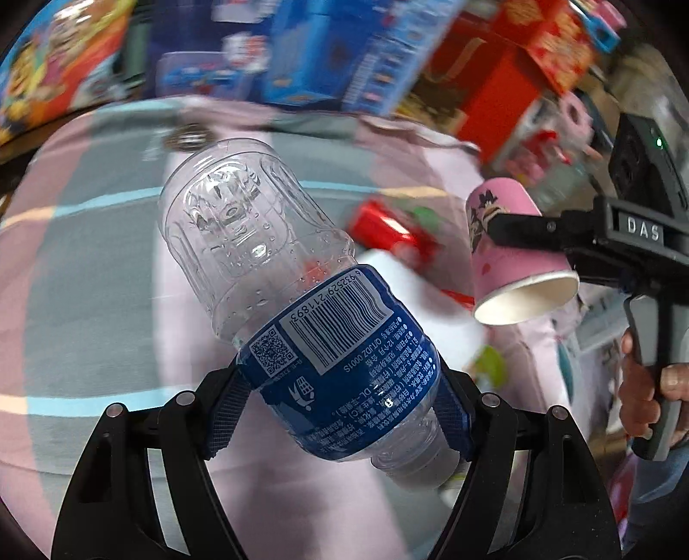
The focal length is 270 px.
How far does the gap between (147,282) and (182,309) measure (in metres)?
0.043

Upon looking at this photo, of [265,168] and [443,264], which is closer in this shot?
[265,168]

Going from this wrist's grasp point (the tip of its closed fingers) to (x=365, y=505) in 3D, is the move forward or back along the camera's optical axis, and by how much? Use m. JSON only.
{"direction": "forward", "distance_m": 0.020}

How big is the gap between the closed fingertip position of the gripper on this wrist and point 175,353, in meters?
0.126

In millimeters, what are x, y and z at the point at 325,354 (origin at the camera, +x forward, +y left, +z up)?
(78, 3, -23)

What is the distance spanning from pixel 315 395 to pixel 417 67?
0.476m

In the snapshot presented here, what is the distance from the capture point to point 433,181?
42.2 centimetres

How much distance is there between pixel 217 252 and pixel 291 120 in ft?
1.022

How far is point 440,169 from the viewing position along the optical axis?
0.448 meters

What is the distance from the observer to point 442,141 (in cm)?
46.2

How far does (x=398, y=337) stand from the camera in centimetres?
8.4

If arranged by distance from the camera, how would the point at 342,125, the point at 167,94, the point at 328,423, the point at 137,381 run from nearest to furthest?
the point at 328,423 → the point at 137,381 → the point at 167,94 → the point at 342,125

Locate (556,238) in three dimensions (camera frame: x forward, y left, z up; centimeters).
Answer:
(9.5, -10.7, 2.0)

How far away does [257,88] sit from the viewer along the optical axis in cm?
30.2

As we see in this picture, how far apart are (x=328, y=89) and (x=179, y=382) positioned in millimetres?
421

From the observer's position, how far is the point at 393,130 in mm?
426

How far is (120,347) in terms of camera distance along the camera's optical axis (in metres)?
0.147

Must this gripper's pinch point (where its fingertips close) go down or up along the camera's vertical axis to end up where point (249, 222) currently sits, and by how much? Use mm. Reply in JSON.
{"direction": "up", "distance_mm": 58}

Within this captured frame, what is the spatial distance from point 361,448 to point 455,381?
42 mm

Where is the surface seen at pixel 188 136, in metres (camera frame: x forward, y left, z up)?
(0.292, 0.210, 0.202)

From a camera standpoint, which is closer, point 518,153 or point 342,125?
point 342,125

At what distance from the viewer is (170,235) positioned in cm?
10.8

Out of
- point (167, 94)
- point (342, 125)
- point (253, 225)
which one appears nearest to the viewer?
point (253, 225)

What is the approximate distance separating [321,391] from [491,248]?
118mm

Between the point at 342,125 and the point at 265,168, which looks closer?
the point at 265,168

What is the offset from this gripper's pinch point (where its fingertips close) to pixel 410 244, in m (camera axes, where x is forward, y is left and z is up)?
(0.124, -0.073, 0.070)

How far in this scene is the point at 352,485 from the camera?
158 mm
